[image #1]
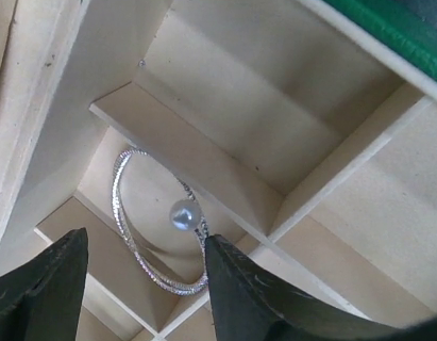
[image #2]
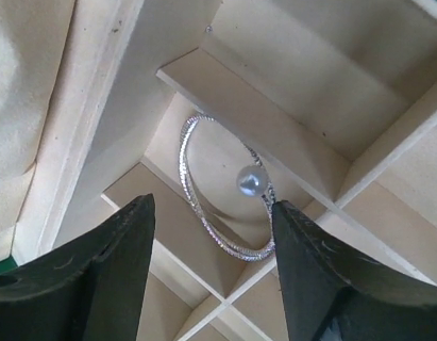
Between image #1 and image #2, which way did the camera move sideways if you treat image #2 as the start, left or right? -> right
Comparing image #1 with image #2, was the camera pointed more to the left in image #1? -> no
